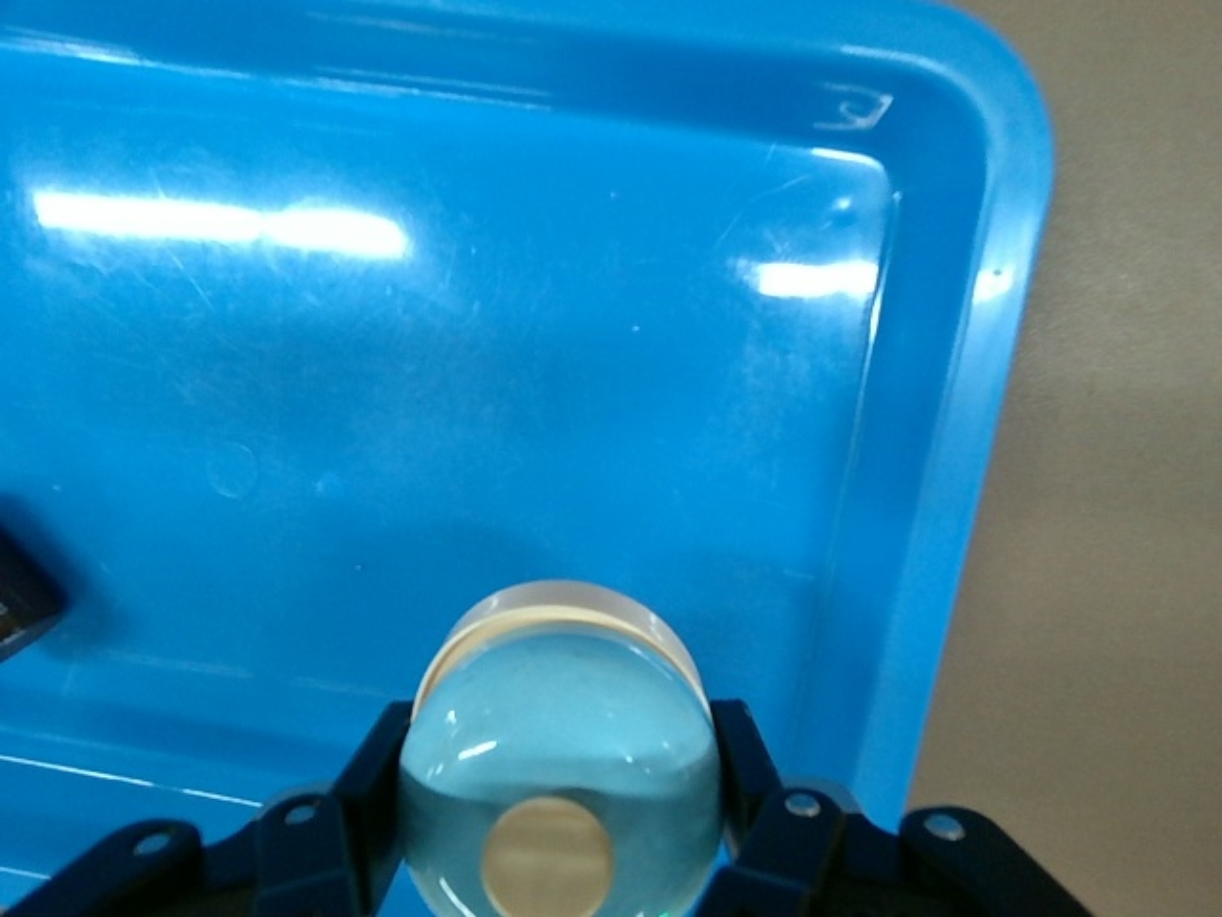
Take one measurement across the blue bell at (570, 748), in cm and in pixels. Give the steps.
Physical span ~ 5.5 cm
Opposite edges: (401, 748), (716, 748)
Apparent span = 716 - 401 = 315 px
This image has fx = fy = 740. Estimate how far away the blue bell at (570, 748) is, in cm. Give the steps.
Distance from the camera = focal length * physical span / apparent span = 740 * 5.5 / 315 = 12.9 cm
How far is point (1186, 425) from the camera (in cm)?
19.3
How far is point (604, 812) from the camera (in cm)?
11.7
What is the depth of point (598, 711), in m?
0.122
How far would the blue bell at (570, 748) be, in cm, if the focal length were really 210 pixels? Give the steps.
Distance from the camera = focal length * physical span / apparent span = 210 * 5.5 / 315 = 3.7 cm
